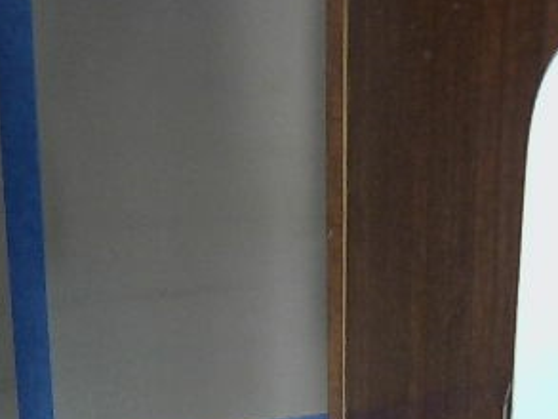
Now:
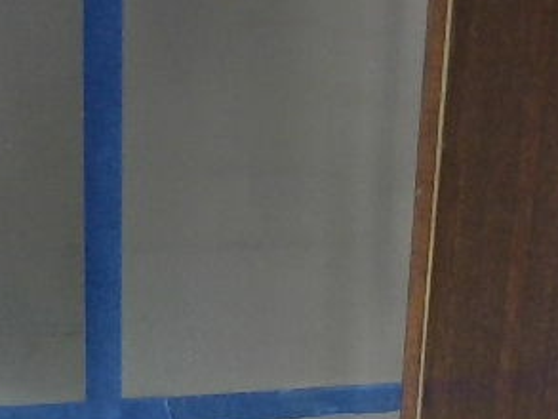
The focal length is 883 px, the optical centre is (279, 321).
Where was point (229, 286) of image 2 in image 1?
[154, 334]
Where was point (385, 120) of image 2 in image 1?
[293, 169]
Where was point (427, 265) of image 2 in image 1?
[341, 303]
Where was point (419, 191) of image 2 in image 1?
[330, 233]
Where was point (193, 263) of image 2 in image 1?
[118, 315]
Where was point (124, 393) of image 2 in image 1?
out of view
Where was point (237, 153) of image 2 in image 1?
[153, 208]
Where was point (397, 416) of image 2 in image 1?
out of view
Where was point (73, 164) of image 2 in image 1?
out of view
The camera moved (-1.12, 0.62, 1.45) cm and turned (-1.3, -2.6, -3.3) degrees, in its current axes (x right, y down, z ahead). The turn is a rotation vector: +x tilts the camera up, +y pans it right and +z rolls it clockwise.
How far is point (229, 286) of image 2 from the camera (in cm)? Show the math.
Match in image 1: (154, 334)
Lens distortion: small
Corrected for the turn = (154, 334) rotated by (1.3, 2.6, 3.3) degrees = (195, 308)
Disparity in x = 195 − 229 = -34 px
Pixels from centre = 195 − 279 = -84 px
Depth = (focal length × move right − pixels from centre × move ahead) / disparity = (883 × (-1.12) − (-84) × 1.45) / (-34) = (-988.96 − (-121.8)) / (-34) = -867.16 / (-34) = 25.5 cm
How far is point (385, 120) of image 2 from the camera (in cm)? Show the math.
Match in image 1: (293, 169)
Lens distortion: small
Corrected for the turn = (293, 169) rotated by (1.3, 2.6, 3.3) degrees = (343, 150)
Disparity in x = 343 − 385 = -42 px
Pixels from centre = 343 − 279 = 64 px
Depth = (focal length × move right − pixels from centre × move ahead) / disparity = (883 × (-1.12) − 64 × 1.45) / (-42) = (-988.96 − 92.8) / (-42) = -1081.76 / (-42) = 25.8 cm
